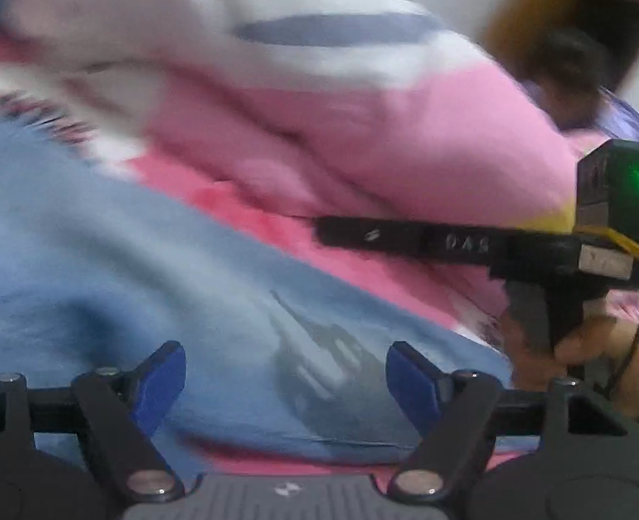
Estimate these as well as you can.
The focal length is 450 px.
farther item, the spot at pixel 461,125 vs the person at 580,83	the person at 580,83
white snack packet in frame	no
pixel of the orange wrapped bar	can't see any orange wrapped bar
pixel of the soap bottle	not visible
